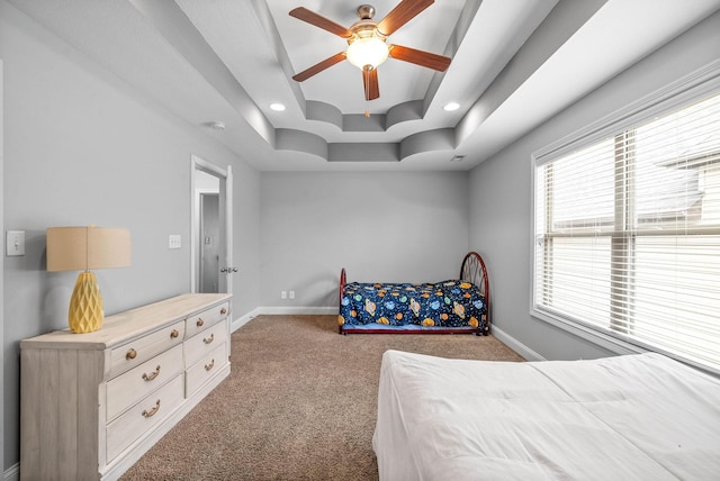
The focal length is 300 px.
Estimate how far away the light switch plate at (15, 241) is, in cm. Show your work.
Edges: (15, 230), (15, 256)
Physical size ≈ 12.9 cm
Apparent size = 256 - 230 = 26 px
Depth = focal length × physical size / apparent size = 300 × 12.9 / 26 = 148.8 cm
